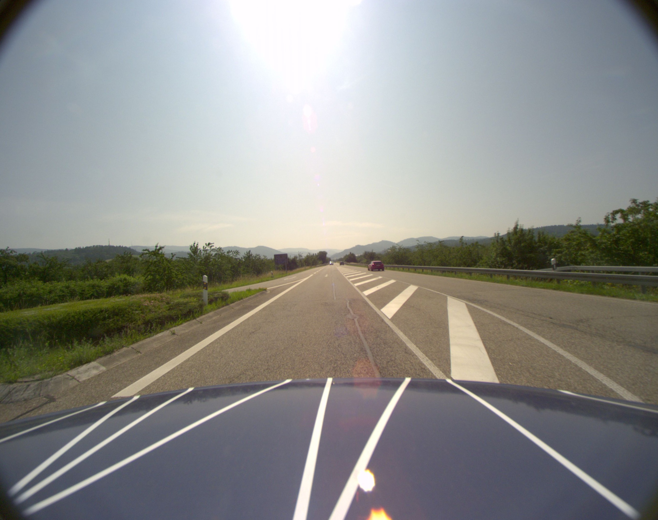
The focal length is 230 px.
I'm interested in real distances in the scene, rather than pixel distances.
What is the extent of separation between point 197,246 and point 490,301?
32318 mm

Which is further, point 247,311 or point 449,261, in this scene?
point 449,261

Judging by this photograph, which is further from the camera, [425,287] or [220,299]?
[425,287]

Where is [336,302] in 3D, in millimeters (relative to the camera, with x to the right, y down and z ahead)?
(252, 1725, 9906)

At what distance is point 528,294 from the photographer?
1003cm

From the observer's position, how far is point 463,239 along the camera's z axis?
27.4 meters

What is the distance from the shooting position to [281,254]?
1571 inches

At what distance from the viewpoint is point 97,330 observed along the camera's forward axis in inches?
180

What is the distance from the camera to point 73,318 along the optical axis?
4.65 meters

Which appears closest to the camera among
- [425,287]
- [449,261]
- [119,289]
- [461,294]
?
[461,294]

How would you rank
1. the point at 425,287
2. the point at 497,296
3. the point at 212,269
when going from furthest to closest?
the point at 212,269
the point at 425,287
the point at 497,296

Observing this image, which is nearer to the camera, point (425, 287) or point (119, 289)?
point (425, 287)

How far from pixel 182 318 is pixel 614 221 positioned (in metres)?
17.2

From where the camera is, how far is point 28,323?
14.5 ft

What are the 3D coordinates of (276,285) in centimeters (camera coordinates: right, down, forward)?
(-451, 188, 1938)

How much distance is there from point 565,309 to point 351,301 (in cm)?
692

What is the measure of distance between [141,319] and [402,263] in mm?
52648

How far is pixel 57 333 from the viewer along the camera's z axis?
4.23 meters

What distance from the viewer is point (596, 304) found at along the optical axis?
7.55m

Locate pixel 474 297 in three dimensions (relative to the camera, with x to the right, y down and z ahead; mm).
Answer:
(6164, 1482, 9910)

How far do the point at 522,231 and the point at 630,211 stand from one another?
7.05 metres

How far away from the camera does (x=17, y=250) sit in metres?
32.2

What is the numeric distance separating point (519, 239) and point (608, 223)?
8.02 metres
